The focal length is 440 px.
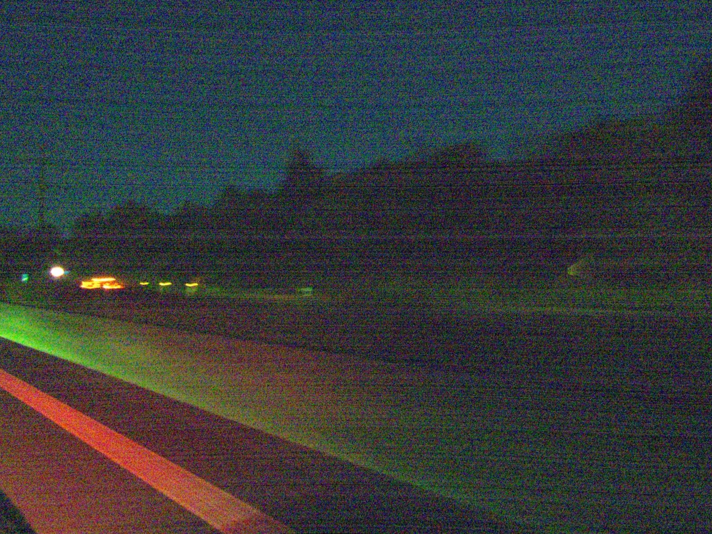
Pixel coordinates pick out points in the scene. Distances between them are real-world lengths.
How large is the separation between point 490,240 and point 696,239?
11247 millimetres

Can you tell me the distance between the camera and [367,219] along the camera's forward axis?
114 feet

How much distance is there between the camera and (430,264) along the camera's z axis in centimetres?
2927

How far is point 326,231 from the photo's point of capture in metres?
35.0

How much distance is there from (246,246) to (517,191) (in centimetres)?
3009

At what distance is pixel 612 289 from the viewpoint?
73.3ft

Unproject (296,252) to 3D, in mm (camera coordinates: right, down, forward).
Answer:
(-5503, -1275, 40308)

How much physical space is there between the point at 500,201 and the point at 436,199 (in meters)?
7.54

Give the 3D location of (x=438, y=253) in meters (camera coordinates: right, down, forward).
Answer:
(5.59, -0.88, 30.67)

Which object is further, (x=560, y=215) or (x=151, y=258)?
(x=151, y=258)

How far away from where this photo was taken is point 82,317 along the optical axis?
762cm

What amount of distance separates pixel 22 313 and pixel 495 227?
2695 centimetres

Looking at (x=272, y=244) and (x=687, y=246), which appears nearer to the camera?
(x=687, y=246)

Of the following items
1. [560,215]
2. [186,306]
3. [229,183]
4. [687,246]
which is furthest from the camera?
[229,183]

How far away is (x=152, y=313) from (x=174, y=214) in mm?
58646

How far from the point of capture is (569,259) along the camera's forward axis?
85.0 ft

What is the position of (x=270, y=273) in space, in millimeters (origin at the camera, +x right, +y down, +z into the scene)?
(-7323, 528, 37539)

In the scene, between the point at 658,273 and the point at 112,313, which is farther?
the point at 658,273

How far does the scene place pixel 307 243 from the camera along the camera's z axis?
41189mm

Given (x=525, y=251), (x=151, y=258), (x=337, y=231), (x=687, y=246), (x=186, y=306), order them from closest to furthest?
(x=186, y=306) < (x=687, y=246) < (x=525, y=251) < (x=337, y=231) < (x=151, y=258)

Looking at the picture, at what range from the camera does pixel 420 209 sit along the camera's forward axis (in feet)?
109

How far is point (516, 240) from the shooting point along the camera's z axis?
1119 inches

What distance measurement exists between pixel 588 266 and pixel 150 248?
54714 mm
